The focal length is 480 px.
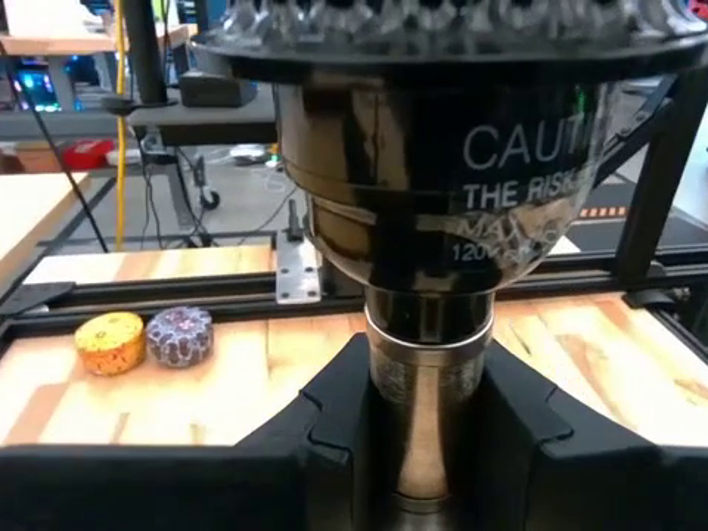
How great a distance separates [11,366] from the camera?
0.378 meters

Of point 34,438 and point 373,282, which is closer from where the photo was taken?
point 373,282

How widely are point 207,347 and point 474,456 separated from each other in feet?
1.107

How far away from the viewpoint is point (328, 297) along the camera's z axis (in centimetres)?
43.5

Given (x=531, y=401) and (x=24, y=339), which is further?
(x=24, y=339)

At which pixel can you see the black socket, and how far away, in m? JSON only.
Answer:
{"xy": [404, 162], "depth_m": 0.055}

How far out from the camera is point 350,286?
1.424 feet

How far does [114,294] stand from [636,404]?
444 mm

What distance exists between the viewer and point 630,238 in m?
0.450

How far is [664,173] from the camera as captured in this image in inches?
16.36

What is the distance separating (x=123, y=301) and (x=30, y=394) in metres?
0.103

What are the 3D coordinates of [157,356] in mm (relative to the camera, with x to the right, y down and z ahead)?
(-153, 71, 376)

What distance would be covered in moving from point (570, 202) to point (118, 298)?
44.1 centimetres

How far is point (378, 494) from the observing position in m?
0.085

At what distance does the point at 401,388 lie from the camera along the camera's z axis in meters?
0.076

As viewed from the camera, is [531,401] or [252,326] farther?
[252,326]

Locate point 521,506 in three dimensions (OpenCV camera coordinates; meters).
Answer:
(0.022, 0.032, 0.062)

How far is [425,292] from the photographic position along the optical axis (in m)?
0.065
